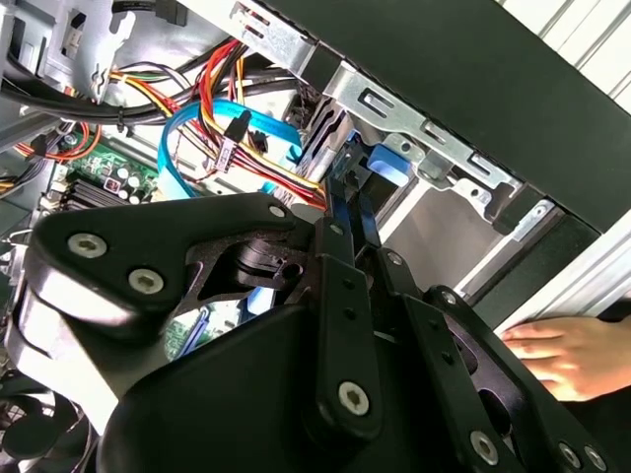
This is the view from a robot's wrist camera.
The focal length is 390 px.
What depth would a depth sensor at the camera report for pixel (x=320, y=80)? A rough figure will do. About 13 cm
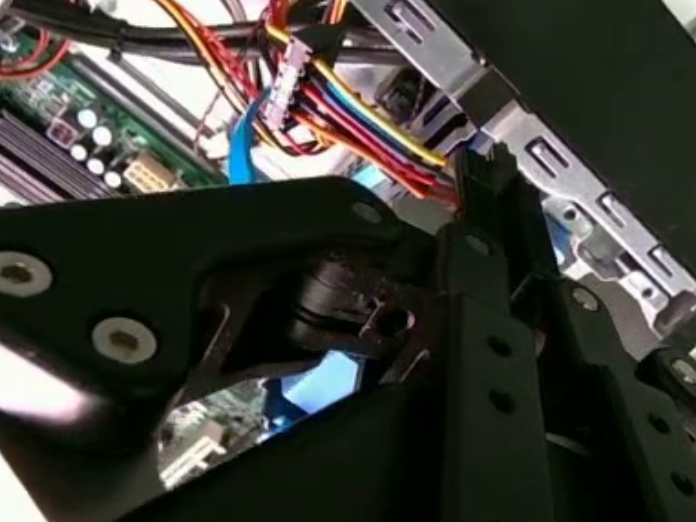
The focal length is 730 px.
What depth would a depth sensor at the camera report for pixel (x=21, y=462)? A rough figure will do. About 7 cm
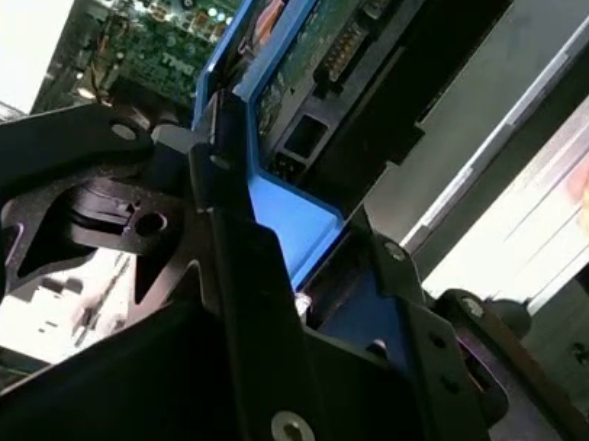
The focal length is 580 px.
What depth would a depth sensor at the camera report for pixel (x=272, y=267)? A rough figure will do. About 9 cm
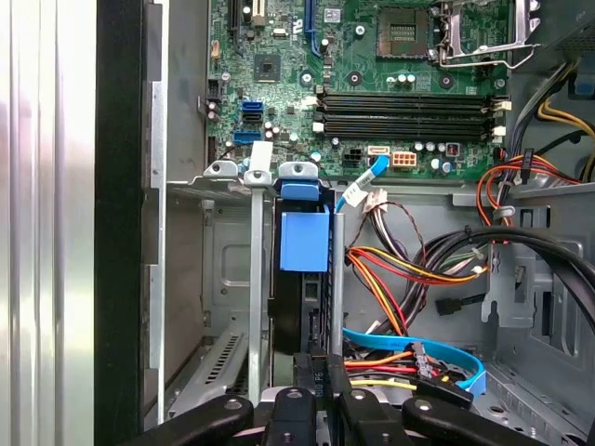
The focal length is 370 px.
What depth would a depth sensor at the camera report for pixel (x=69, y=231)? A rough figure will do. About 32 cm
